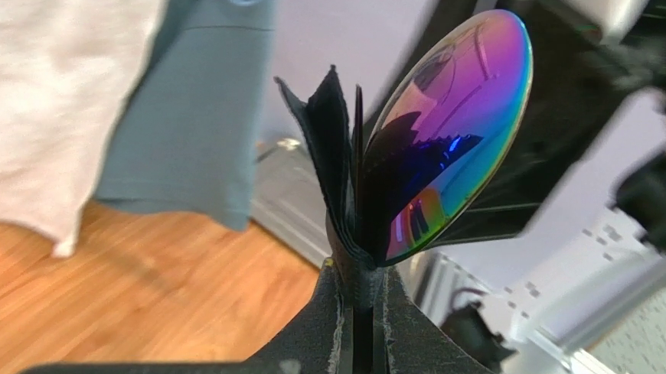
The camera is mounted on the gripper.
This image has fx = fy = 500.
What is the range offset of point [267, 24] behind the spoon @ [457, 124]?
33 cm

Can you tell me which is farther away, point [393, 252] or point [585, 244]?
point [585, 244]

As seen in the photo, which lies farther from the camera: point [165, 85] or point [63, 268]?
point [63, 268]

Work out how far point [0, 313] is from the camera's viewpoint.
46 cm

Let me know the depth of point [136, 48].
43 cm

